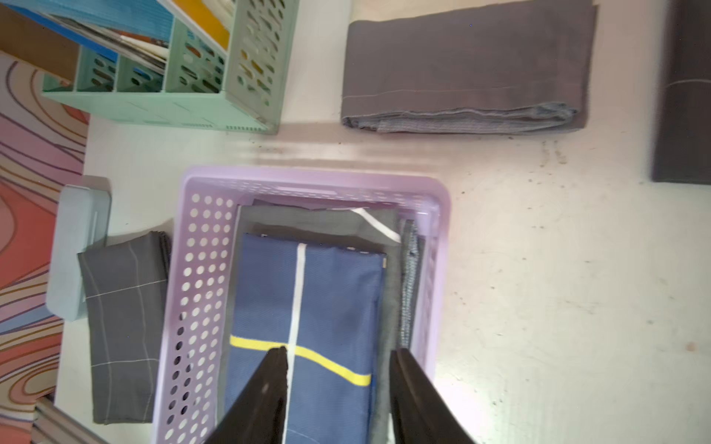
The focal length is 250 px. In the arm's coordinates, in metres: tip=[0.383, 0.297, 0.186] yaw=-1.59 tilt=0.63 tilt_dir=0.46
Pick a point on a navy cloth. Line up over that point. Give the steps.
Navy cloth: pixel (329, 404)
Where the gripper would land: (397, 294)
Gap right in the image ≈ -0.062 m
Gap up in the image ≈ -0.096 m
Image right, in the arm's axes = (cos(yaw), sin(yaw)) = (cos(-1.59), sin(-1.59)) = (-0.019, -1.000)
Image up, in the arm's axes = (-sin(yaw), cos(yaw)) = (1.000, -0.019)
Move = gap right × image right + gap up × image up = -0.062 × (-0.019, -1.000) + (-0.096) × (1.000, -0.019) = (-0.095, 0.064) m
Target = tip + move = (0.383, 0.297) + (-0.095, 0.064) = (0.288, 0.361) m
Distance to move = √((-0.095)² + 0.064²) = 0.115 m
Lined up already (within 0.02 m)? 0.115 ≥ 0.02, so no
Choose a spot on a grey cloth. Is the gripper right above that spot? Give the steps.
Grey cloth: pixel (124, 270)
Where the gripper would land: (397, 294)
Gap right in the image ≈ -0.397 m
Gap up in the image ≈ 0.004 m
Image right, in the arm's axes = (cos(yaw), sin(yaw)) = (cos(-1.59), sin(-1.59)) = (-0.019, -1.000)
Image up, in the arm's axes = (-sin(yaw), cos(yaw)) = (1.000, -0.019)
Move = gap right × image right + gap up × image up = -0.397 × (-0.019, -1.000) + 0.004 × (1.000, -0.019) = (0.012, 0.397) m
Target = tip + move = (0.383, 0.297) + (0.012, 0.397) = (0.395, 0.694) m
Distance to move = √(0.012² + 0.397²) = 0.397 m
Lined up (within 0.02 m)? 0.397 ≥ 0.02, so no
